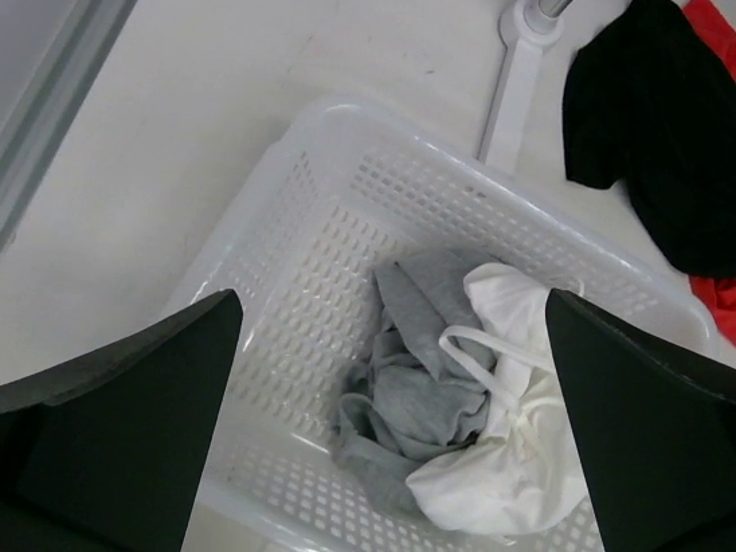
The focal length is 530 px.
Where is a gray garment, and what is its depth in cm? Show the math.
Position in the image: (411, 407)
Opposite edges: (384, 512), (456, 250)
Span in pixels = √((456 - 384)² + (512 - 250)²) = 272 px
Physical span ≈ 18.6 cm
Depth = focal length × physical span / span in pixels = 530 × 18.6 / 272 = 36.2 cm
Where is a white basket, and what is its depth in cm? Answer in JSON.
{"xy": [357, 190], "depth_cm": 42.9}
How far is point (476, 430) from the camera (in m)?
0.347
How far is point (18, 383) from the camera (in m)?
0.081
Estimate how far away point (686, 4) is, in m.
0.591
